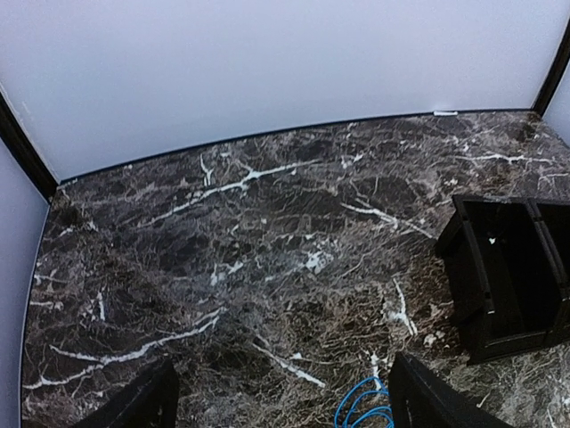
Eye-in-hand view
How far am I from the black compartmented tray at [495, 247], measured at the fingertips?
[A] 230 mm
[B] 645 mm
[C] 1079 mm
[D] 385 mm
D
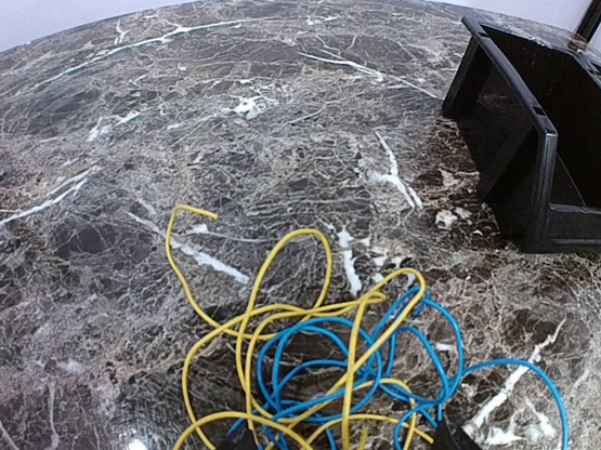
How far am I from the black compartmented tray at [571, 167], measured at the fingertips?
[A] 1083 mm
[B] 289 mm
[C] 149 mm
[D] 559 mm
B
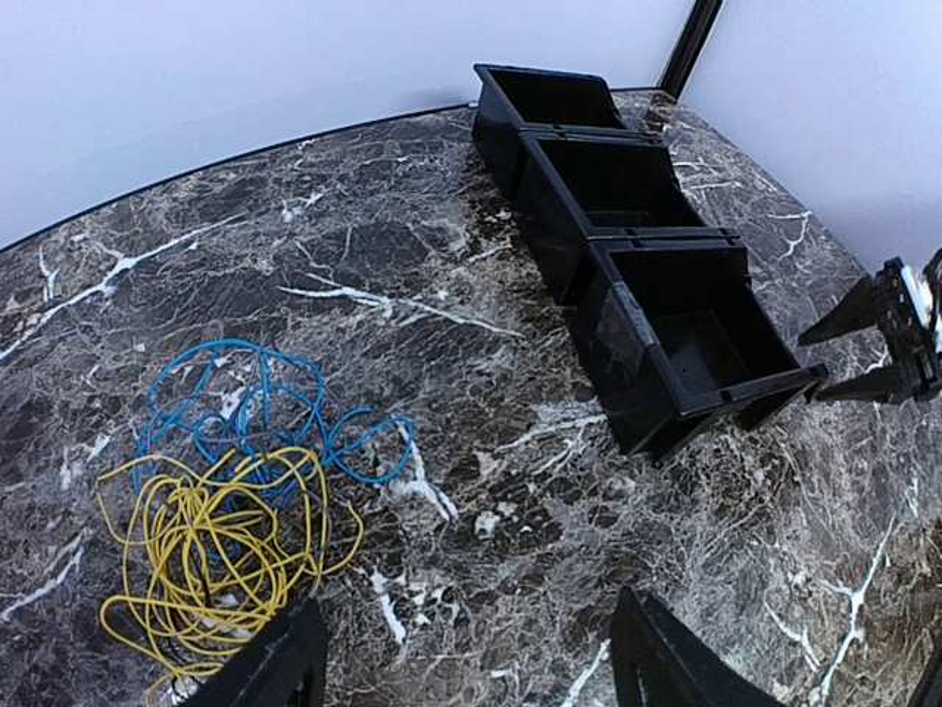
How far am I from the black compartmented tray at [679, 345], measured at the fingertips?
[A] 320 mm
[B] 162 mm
A
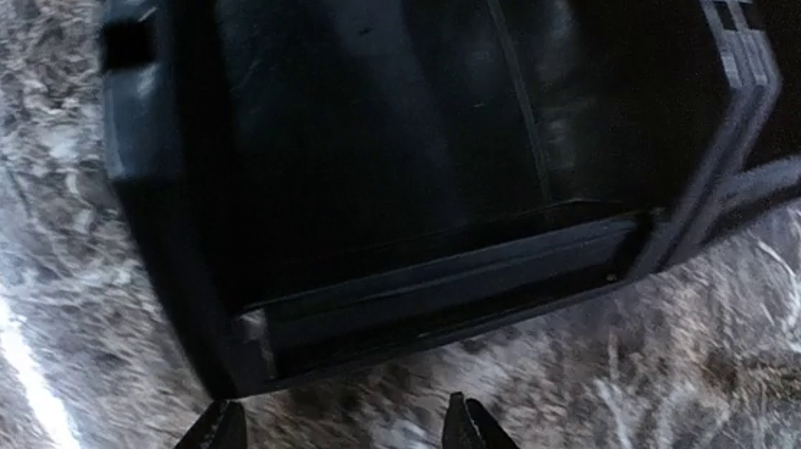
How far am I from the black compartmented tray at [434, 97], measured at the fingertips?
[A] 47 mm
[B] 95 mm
B
